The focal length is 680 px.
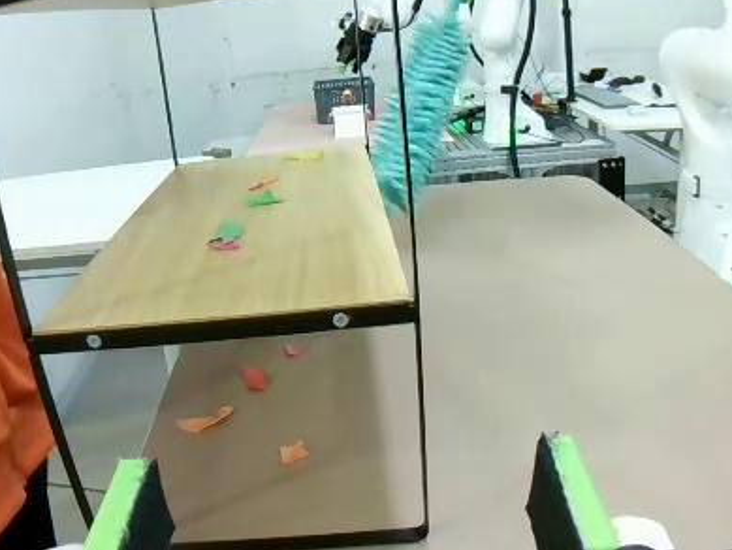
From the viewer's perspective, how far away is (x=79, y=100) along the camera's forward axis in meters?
2.825

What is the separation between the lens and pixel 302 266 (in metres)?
0.384

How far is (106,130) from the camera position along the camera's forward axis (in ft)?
10.464

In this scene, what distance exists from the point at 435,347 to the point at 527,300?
0.136 meters

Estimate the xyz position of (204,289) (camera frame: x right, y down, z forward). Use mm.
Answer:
(-87, 8, 362)

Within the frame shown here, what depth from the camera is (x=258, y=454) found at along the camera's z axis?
485 millimetres

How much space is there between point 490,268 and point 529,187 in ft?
1.147

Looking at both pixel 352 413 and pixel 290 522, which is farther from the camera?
pixel 352 413

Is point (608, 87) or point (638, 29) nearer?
point (608, 87)

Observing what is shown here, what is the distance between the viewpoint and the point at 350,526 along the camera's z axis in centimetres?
41.2

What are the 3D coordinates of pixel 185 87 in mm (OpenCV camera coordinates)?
(-966, -1016, 3504)

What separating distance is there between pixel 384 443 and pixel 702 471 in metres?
0.232

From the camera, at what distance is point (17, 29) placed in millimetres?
2183

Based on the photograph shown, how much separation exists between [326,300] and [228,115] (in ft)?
11.265

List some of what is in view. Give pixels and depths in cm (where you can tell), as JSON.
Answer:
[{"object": "duster", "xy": [416, 108]}, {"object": "shelf", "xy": [239, 240], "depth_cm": 43.8}]

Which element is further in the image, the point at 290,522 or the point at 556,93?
the point at 556,93

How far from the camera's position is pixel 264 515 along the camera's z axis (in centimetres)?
42.3

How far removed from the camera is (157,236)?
464 millimetres
